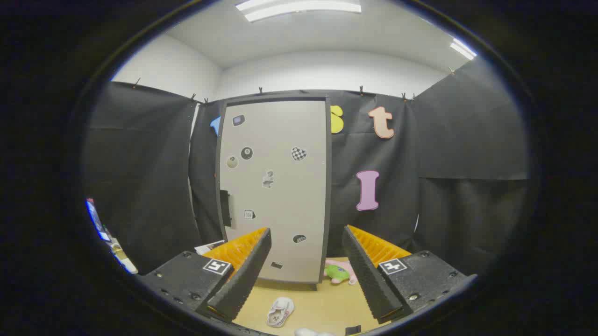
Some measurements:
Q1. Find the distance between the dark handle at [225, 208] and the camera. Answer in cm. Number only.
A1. 45.8

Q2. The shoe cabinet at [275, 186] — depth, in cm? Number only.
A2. 43.8

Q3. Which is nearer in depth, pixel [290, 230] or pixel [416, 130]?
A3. pixel [290, 230]

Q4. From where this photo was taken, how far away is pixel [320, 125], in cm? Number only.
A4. 43.1

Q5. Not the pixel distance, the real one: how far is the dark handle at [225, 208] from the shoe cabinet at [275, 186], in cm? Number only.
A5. 21.1

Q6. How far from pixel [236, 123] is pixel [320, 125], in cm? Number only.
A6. 28.1

